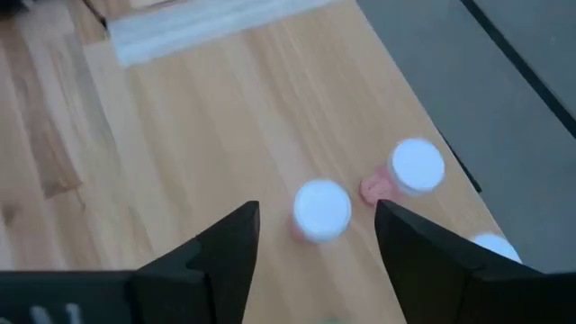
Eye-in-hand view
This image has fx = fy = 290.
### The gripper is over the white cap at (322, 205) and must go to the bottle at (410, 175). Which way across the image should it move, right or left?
Right

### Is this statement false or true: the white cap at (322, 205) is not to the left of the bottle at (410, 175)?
False

